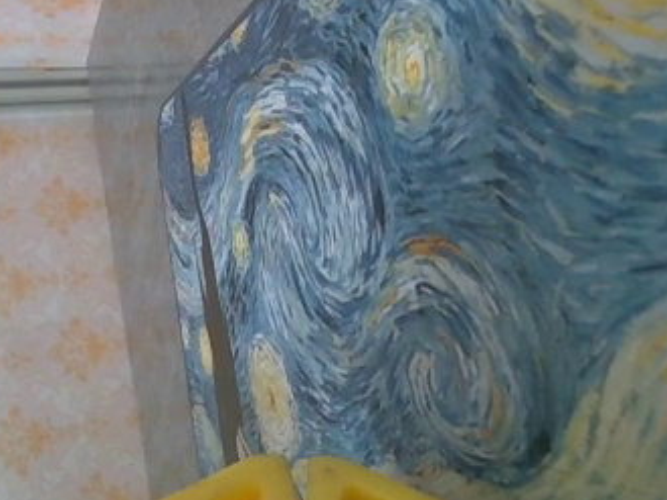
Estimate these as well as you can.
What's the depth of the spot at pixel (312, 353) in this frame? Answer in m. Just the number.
0.135
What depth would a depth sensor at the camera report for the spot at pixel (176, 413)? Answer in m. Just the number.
0.546
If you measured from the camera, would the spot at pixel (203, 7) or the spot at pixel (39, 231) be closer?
spot at pixel (203, 7)
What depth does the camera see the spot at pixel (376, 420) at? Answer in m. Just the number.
0.119
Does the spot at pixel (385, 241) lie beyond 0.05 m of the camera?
Yes
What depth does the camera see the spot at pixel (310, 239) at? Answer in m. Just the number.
0.133
